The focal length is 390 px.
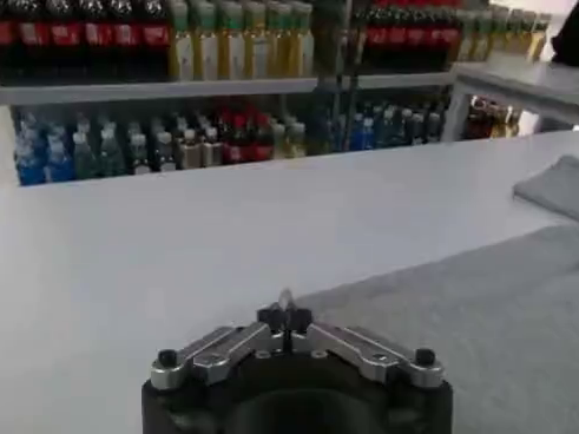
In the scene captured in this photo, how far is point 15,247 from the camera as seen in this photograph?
23.0 cm

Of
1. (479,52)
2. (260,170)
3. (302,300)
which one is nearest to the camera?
(302,300)

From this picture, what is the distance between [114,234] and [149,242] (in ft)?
0.084

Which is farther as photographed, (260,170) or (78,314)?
(260,170)

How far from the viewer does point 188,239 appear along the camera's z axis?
0.830 feet

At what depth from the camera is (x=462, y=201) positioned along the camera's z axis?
333 millimetres

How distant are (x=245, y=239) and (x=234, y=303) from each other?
58 millimetres

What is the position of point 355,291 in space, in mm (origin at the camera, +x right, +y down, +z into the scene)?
(38, 43, 229)

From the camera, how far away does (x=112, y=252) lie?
23.5cm

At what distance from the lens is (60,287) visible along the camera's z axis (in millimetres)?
206

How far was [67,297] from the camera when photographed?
7.90 inches

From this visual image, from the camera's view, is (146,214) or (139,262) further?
(146,214)

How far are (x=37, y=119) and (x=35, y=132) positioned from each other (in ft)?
0.154

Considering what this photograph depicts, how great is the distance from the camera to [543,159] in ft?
1.398

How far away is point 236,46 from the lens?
3.152 feet

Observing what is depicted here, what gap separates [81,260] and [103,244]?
0.70 inches

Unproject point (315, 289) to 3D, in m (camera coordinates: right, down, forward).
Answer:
(0.014, 0.042, 0.227)

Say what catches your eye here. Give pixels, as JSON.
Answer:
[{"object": "grey cloth", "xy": [497, 319]}]
